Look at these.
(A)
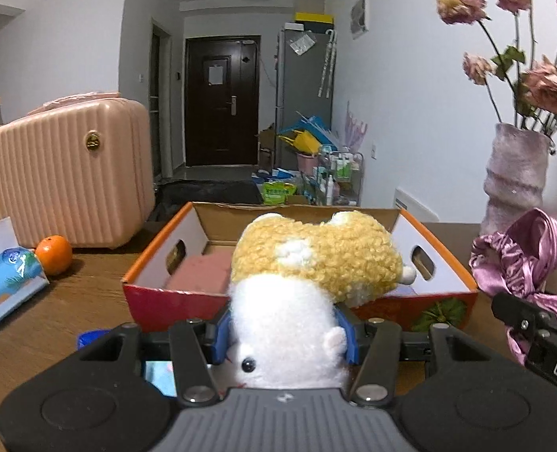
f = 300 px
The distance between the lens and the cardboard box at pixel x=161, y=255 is 309 millimeters.
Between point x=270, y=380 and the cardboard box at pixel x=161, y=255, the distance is 245 millimeters.
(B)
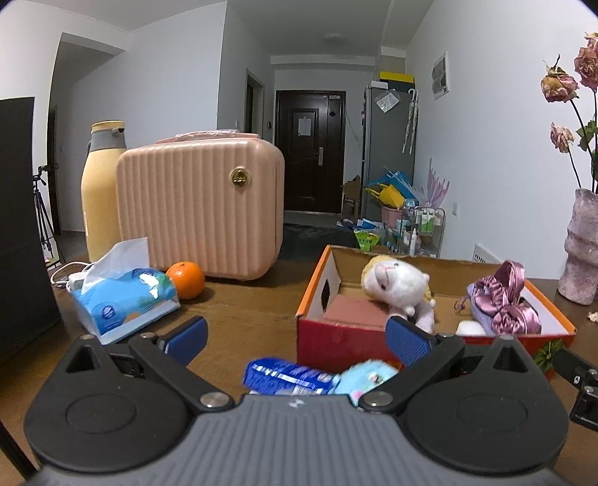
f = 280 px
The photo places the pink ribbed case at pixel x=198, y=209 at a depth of 428 millimeters.
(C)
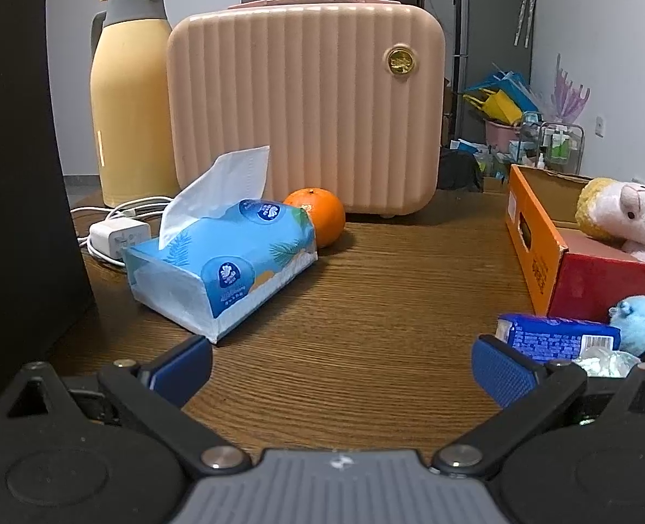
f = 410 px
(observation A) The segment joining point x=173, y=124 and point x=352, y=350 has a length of 4462 millimeters.
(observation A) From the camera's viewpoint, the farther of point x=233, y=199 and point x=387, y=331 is point x=233, y=199.
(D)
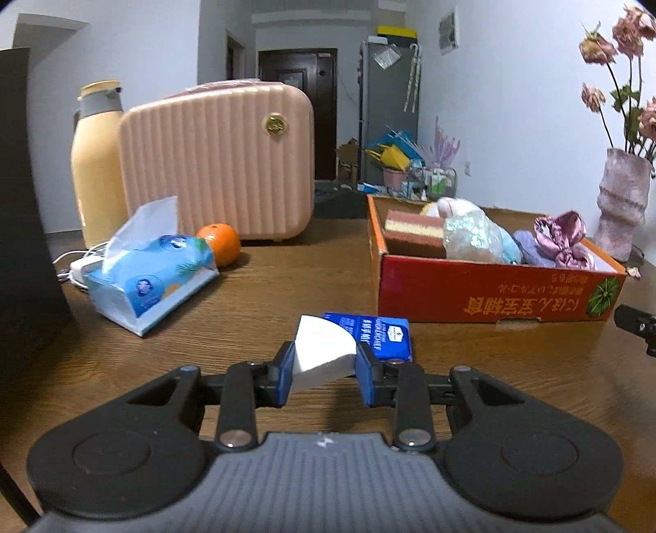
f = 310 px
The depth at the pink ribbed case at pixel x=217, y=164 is 394 millimeters.
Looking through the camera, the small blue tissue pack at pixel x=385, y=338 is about 232 millimeters away.
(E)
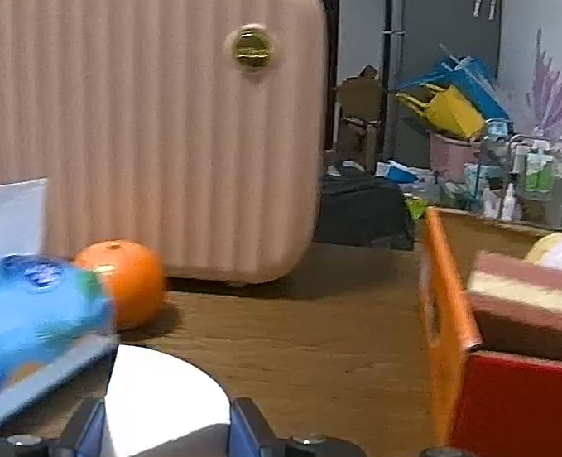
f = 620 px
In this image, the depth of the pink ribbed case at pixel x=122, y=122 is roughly 417 millimeters.
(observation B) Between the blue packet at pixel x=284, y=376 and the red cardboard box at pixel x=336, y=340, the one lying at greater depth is the red cardboard box.
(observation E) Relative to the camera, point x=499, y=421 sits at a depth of 260 millimeters.
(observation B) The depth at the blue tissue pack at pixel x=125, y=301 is 293 millimeters.
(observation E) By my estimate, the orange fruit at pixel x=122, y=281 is 375 millimeters from the camera.
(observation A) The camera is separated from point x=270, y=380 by 101 millimeters.
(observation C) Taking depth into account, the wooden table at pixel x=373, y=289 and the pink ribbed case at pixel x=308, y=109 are 198 millimeters apart.
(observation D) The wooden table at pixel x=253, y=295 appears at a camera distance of 339 millimeters.
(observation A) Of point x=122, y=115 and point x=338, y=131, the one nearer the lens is point x=122, y=115.
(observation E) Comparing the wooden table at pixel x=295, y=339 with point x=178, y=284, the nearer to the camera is the wooden table at pixel x=295, y=339.
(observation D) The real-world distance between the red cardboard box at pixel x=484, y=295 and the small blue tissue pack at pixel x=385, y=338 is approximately 118 millimeters.
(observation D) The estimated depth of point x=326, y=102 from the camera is 4126 millimeters.
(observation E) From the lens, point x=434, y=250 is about 392 millimeters away.
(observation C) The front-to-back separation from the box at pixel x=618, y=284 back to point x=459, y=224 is 220 millimeters.
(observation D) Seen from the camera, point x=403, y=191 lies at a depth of 2399 millimeters.
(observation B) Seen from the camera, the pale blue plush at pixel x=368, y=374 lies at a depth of 208 millimeters.
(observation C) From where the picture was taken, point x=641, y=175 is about 1169 millimeters away.
